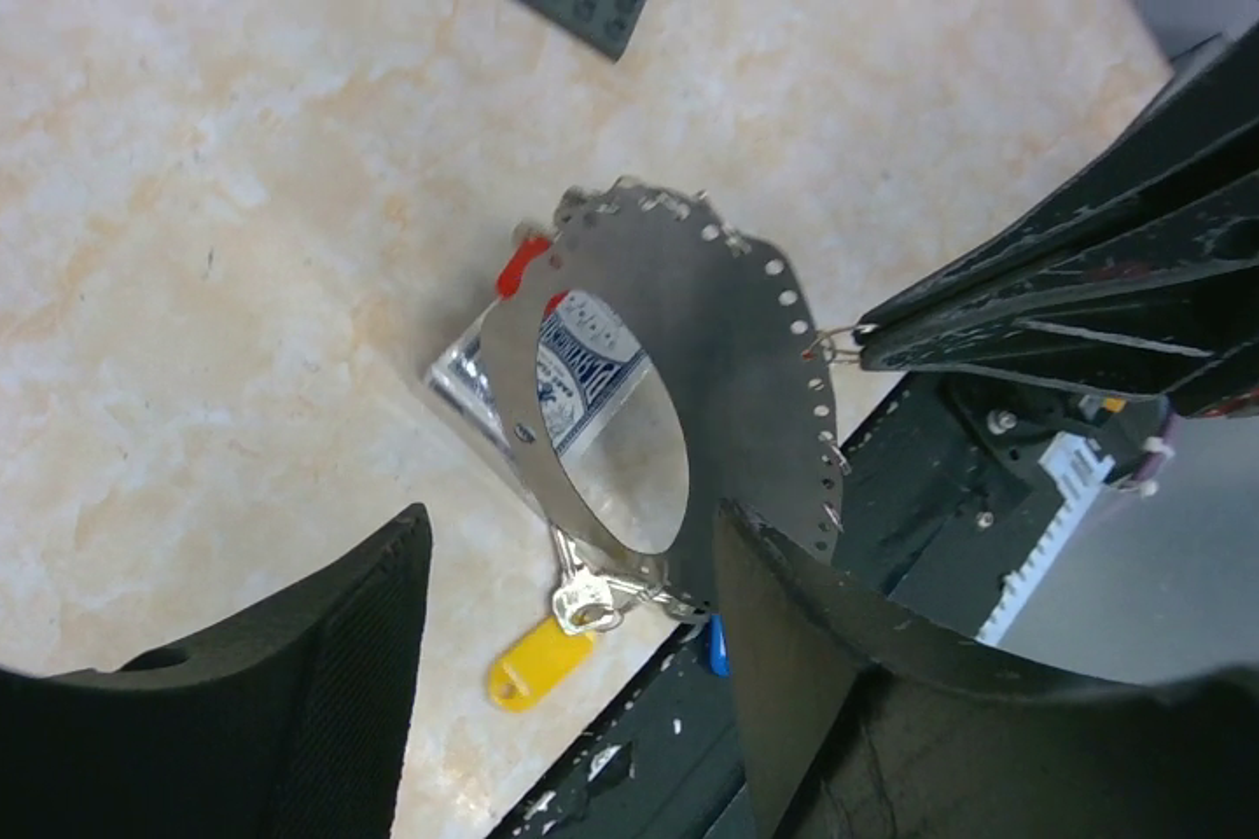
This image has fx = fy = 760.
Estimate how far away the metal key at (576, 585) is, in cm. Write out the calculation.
True size ≈ 4.6 cm
Opposite edges: (552, 524), (594, 630)
Apparent size = √((594 − 552)² + (630 − 524)²) = 114 px
Distance from the camera = focal length × true size ÷ apparent size = 760 × 4.6 ÷ 114 = 30.7 cm
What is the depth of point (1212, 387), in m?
0.185
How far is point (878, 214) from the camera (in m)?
0.399
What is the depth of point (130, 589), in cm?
25.0
